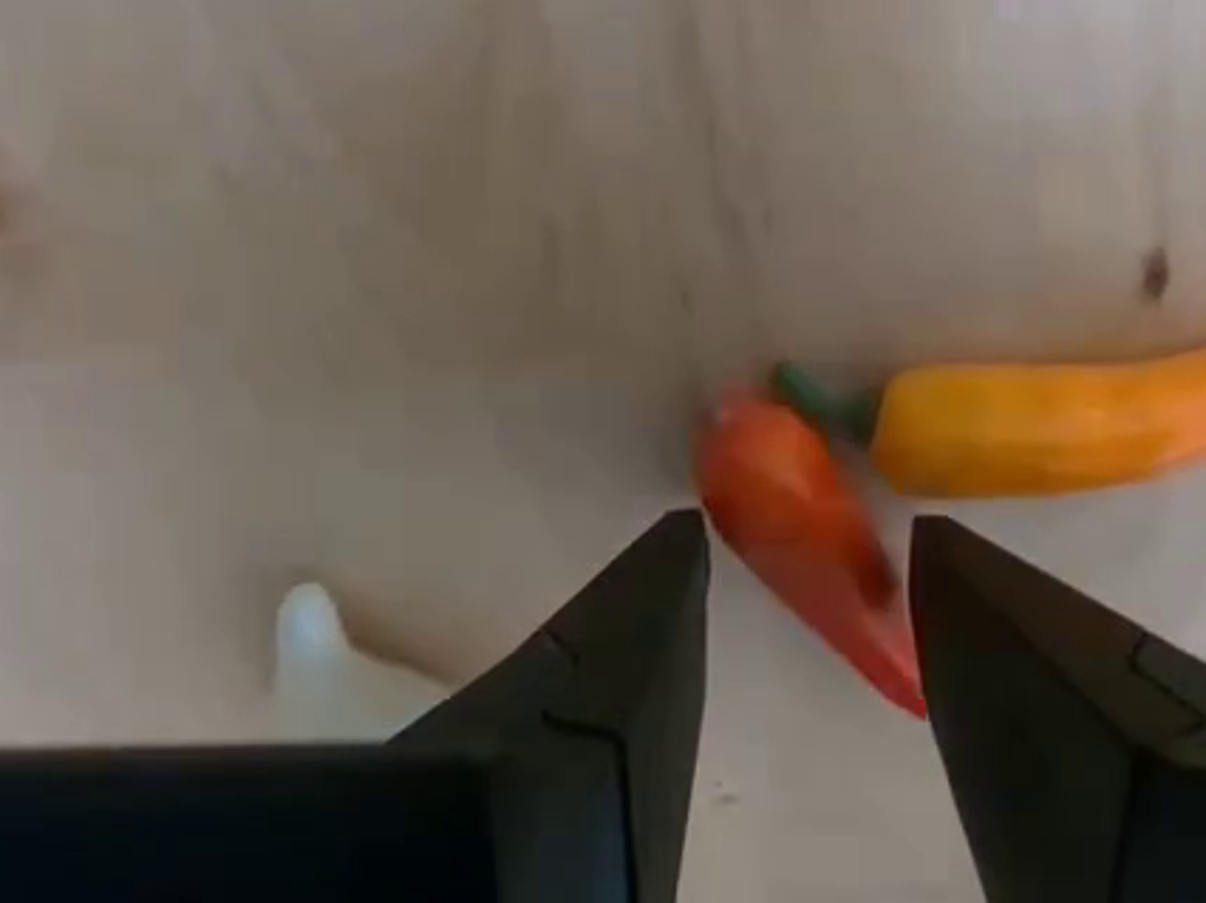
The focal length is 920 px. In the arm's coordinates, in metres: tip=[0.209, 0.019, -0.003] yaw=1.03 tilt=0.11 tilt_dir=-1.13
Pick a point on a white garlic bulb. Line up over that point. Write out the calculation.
White garlic bulb: pixel (324, 646)
Where the gripper would land: (813, 555)
Gap right in the image: about -0.064 m
Gap up in the image: about -0.019 m
Image right, in the arm's axes = (cos(yaw), sin(yaw)) = (cos(1.03), sin(1.03)) = (0.515, 0.857)
Image up, in the arm's axes = (-sin(yaw), cos(yaw)) = (-0.857, 0.515)
Move = gap right * image right + gap up * image up = -0.064 * (0.515, 0.857) + (-0.019) * (-0.857, 0.515) = (-0.017, -0.065) m
New position = tip + move = (0.209, 0.019) + (-0.017, -0.065) = (0.192, -0.046) m
Distance to move = sqrt((-0.017)^2 + (-0.065)^2) = 0.067 m
Lined up before moving (within 0.02 m)? 0.067 >= 0.02, so no
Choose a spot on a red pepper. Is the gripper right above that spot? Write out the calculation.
Red pepper: pixel (791, 496)
Where the gripper would land: (813, 555)
Gap right in the image: about -0.003 m
Gap up in the image: about 0.010 m
Image right, in the arm's axes = (cos(yaw), sin(yaw)) = (cos(1.03), sin(1.03)) = (0.515, 0.857)
Image up, in the arm's axes = (-sin(yaw), cos(yaw)) = (-0.857, 0.515)
Move = gap right * image right + gap up * image up = -0.003 * (0.515, 0.857) + 0.010 * (-0.857, 0.515) = (-0.010, 0.003) m
New position = tip + move = (0.209, 0.019) + (-0.010, 0.003) = (0.199, 0.022) m
Distance to move = sqrt((-0.010)^2 + 0.003^2) = 0.010 m
Lined up (within 0.02 m)? 0.010 < 0.02, so yes
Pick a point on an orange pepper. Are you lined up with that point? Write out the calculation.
Orange pepper: pixel (1094, 417)
Where the gripper would land: (813, 555)
Gap right in the image: about 0.029 m
Gap up in the image: about 0.020 m
Image right, in the arm's axes = (cos(yaw), sin(yaw)) = (cos(1.03), sin(1.03)) = (0.515, 0.857)
Image up, in the arm's axes = (-sin(yaw), cos(yaw)) = (-0.857, 0.515)
Move = gap right * image right + gap up * image up = 0.029 * (0.515, 0.857) + 0.020 * (-0.857, 0.515) = (-0.002, 0.035) m
New position = tip + move = (0.209, 0.019) + (-0.002, 0.035) = (0.207, 0.054) m
Distance to move = sqrt((-0.002)^2 + 0.035^2) = 0.035 m
Lined up (within 0.02 m)? 0.035 >= 0.02, so no
